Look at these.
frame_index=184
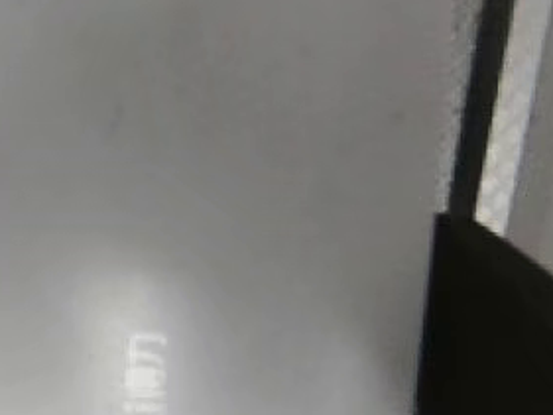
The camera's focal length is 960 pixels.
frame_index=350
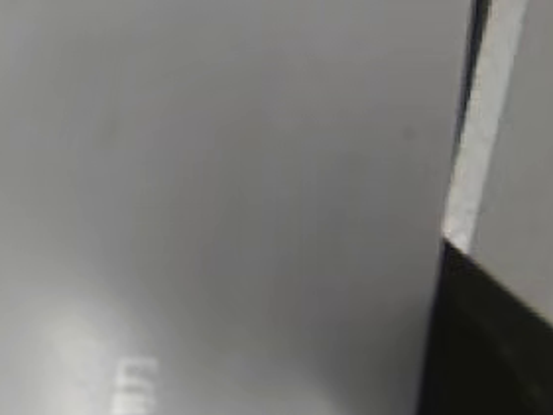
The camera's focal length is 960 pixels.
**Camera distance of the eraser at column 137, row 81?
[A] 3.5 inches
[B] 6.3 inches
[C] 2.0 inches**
A

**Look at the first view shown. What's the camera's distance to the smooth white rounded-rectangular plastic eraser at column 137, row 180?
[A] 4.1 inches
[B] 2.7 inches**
A

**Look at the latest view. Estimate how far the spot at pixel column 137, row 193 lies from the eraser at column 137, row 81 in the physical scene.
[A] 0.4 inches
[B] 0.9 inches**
A

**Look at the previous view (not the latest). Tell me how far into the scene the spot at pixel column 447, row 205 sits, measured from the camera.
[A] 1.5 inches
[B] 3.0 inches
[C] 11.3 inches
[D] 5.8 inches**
D

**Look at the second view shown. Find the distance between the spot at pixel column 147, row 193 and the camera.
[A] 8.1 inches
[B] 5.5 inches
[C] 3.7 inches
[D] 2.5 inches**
C

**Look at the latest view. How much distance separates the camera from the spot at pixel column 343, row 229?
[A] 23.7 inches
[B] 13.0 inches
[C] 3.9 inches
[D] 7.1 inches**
C

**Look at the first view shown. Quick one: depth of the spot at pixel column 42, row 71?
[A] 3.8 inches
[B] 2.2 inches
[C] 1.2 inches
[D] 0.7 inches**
A

